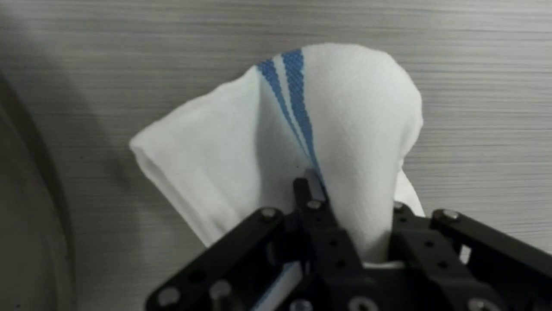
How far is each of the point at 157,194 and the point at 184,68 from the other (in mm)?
69

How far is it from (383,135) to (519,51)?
10.7cm

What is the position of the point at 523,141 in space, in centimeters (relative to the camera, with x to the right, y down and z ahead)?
(14.4, -0.9, 18.6)

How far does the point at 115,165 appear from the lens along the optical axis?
0.164 metres

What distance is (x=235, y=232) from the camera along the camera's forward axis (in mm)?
108

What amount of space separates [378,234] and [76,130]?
147mm

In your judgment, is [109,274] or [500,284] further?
[109,274]

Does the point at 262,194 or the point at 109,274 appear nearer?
the point at 262,194

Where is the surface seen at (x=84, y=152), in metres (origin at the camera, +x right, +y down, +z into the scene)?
(-0.097, -0.002, 0.159)

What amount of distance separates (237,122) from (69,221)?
10.7 centimetres

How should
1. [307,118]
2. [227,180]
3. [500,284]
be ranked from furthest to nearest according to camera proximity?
[227,180]
[307,118]
[500,284]

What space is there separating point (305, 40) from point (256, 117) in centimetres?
4.5

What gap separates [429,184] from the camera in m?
0.188

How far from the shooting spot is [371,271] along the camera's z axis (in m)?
0.094

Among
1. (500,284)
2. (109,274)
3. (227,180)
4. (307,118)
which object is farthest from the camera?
(109,274)

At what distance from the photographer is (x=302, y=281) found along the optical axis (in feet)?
0.303

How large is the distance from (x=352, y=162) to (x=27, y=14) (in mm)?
152

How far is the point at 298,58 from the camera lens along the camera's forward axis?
14.0 cm

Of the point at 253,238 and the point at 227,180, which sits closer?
the point at 253,238

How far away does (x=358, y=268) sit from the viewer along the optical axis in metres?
0.087

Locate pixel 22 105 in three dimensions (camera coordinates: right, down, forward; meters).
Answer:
(-0.119, -0.024, 0.148)

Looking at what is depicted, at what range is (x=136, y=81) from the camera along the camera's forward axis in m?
0.151

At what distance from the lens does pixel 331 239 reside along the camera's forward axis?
9.9cm
